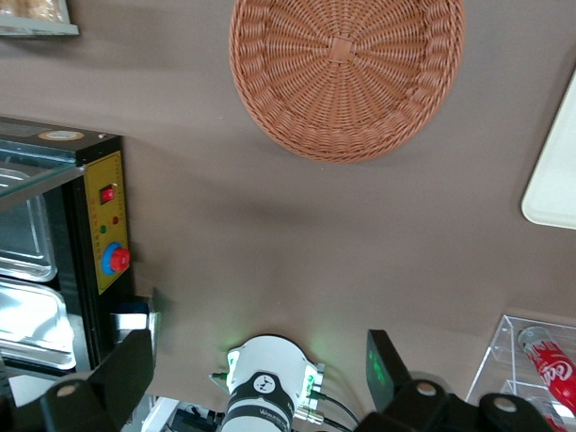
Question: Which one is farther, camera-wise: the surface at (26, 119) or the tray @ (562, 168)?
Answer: the surface at (26, 119)

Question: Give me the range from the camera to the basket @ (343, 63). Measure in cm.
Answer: 51.0 centimeters

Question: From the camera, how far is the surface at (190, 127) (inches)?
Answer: 23.0 inches

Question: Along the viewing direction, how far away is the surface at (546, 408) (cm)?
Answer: 63.9 centimeters

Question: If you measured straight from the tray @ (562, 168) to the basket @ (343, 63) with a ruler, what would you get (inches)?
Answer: 13.9 inches

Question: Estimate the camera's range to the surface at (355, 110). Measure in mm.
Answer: 531 millimeters

